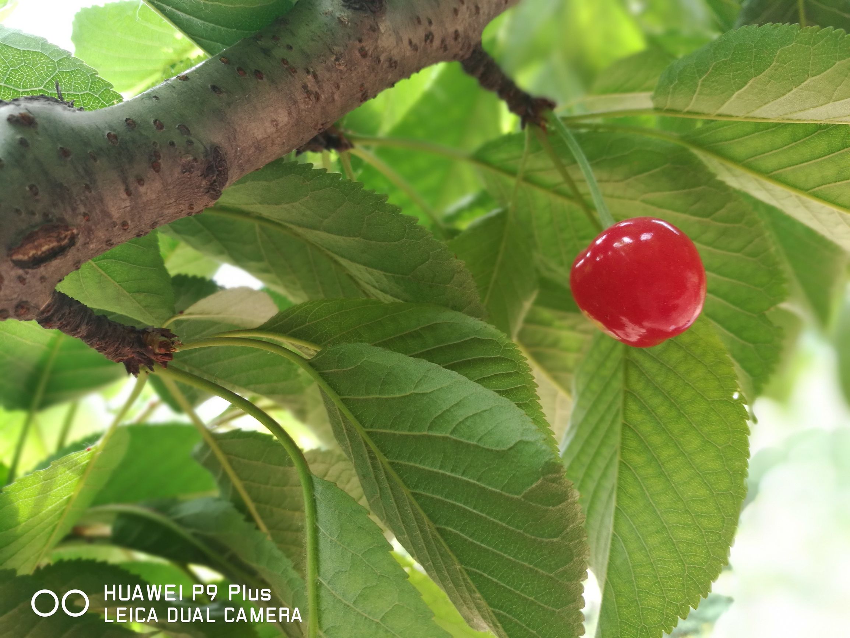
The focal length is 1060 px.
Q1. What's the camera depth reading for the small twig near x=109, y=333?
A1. 6.5 inches, roughly.

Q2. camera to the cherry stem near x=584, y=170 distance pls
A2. Maybe 7.3 inches.

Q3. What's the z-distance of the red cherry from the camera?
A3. Roughly 6.4 inches.

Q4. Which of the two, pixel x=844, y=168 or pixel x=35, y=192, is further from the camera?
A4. Pixel x=844, y=168 is deeper.

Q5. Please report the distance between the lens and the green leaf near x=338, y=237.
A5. Roughly 6.7 inches from the viewpoint.

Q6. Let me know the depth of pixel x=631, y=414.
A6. 7.3 inches.

